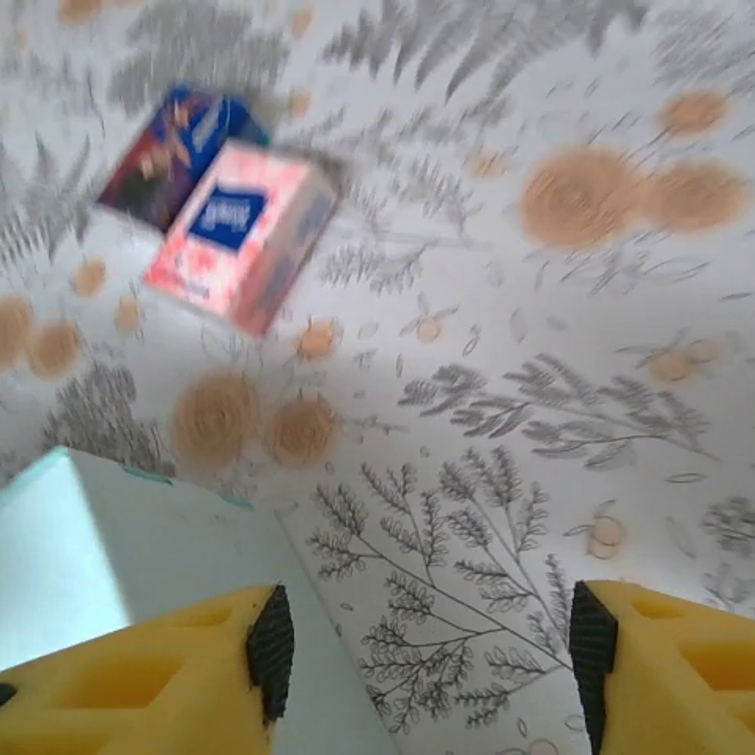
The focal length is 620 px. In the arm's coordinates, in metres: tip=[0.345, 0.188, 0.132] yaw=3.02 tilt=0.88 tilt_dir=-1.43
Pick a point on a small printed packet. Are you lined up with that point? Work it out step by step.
Small printed packet: at (194, 121)
Where the gripper would land if it went straight down: (537, 622)
Error right in the image ≈ -0.132 m
Error up in the image ≈ 0.215 m
Image right, in the arm's axes = (cos(yaw), sin(yaw)) = (cos(3.02), sin(3.02)) = (-0.993, 0.121)
Image up, in the arm's axes = (-sin(yaw), cos(yaw)) = (-0.121, -0.993)
Move = error right · image right + error up · image up = -0.132 · (-0.993, 0.121) + 0.215 · (-0.121, -0.993) = (0.105, -0.229) m
Target = tip + move = (0.345, 0.188) + (0.105, -0.229) = (0.450, -0.041) m
Length of the move = √(0.105² + (-0.229)²) = 0.252 m
Lined up (within 0.02 m)? 0.252 ≥ 0.02, so no
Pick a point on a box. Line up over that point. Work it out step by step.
Box: at (233, 252)
Where the gripper would land if it went straight down: (537, 622)
Error right in the image ≈ -0.105 m
Error up in the image ≈ 0.139 m
Image right, in the arm's axes = (cos(yaw), sin(yaw)) = (cos(3.02), sin(3.02)) = (-0.993, 0.121)
Image up, in the arm's axes = (-sin(yaw), cos(yaw)) = (-0.121, -0.993)
Move = error right · image right + error up · image up = -0.105 · (-0.993, 0.121) + 0.139 · (-0.121, -0.993) = (0.087, -0.151) m
Target = tip + move = (0.345, 0.188) + (0.087, -0.151) = (0.432, 0.037) m
Length of the move = √(0.087² + (-0.151)²) = 0.174 m
Already lined up (within 0.02 m)? 0.174 ≥ 0.02, so no
